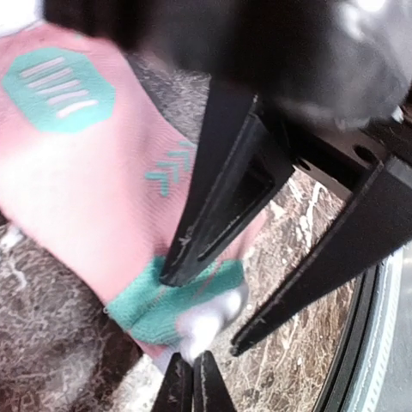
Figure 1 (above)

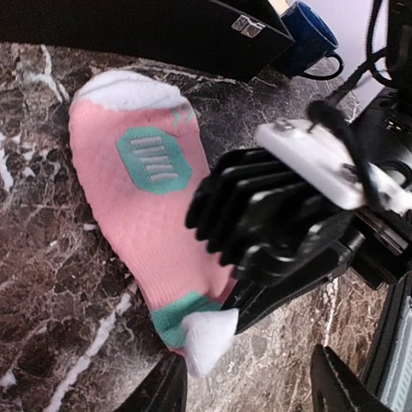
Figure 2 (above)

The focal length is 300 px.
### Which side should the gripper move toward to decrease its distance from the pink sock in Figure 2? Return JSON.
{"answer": "left"}

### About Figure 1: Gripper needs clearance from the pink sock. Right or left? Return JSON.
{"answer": "right"}

